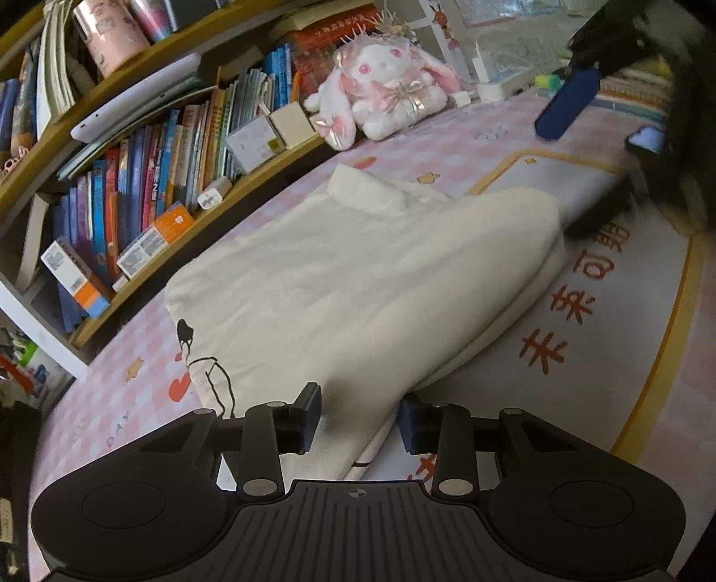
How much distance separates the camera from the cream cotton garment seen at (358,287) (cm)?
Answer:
20.6 centimetres
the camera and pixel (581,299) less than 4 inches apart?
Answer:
No
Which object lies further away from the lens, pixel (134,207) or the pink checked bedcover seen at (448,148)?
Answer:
Pixel (134,207)
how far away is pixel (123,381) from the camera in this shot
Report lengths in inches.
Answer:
12.4 inches
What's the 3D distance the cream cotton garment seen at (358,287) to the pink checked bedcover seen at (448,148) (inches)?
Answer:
10.2 inches
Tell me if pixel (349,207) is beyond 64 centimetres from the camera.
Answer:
No
